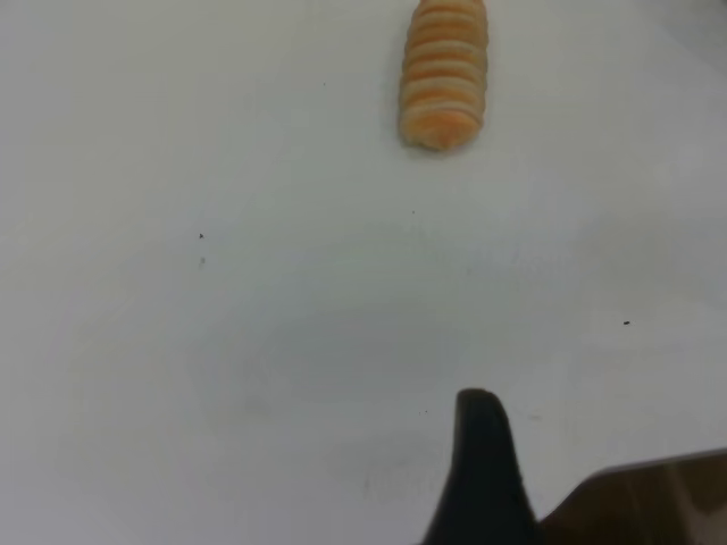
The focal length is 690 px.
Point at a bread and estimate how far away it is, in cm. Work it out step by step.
Location: (443, 85)
Endpoints: (403, 72), (485, 76)
Size in the image = √((485 - 403)² + (76 - 72)²) = 82 px
Physical size ≈ 6.2 cm
Distance = focal length × physical size / size in the image = 690 × 6.2 / 82 = 52.2 cm
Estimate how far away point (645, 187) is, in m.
0.51
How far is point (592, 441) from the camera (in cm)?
42.8
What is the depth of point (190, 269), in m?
0.50
